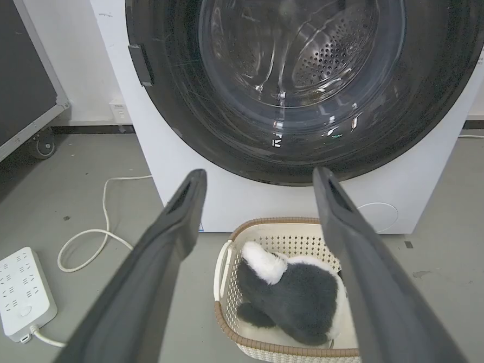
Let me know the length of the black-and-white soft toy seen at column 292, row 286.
approx. 20.7 cm
